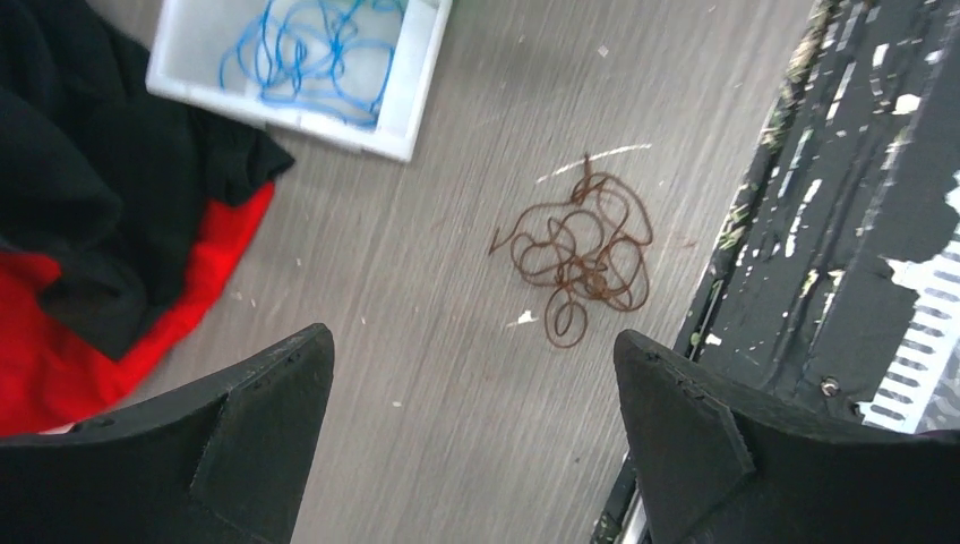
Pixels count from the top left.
1. Please say whether the white bin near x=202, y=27 lies to the right of the robot's hand.
(A) Yes (B) No
(B) No
2. How far ahead of the fingertips, in the direction they point, is the white bin?
(A) 273mm (B) 463mm (C) 161mm (D) 783mm
(A) 273mm
